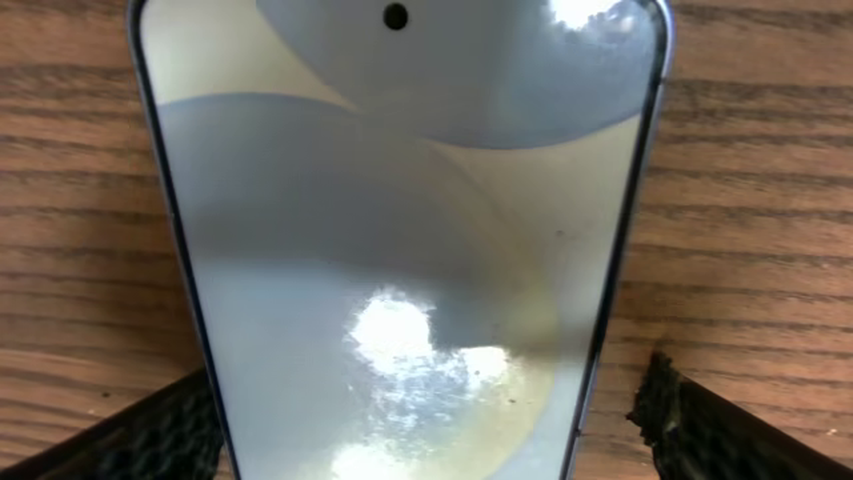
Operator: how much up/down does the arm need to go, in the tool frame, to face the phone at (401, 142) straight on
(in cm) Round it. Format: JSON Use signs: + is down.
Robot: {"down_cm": -6}
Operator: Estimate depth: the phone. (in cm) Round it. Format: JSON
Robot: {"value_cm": 7}
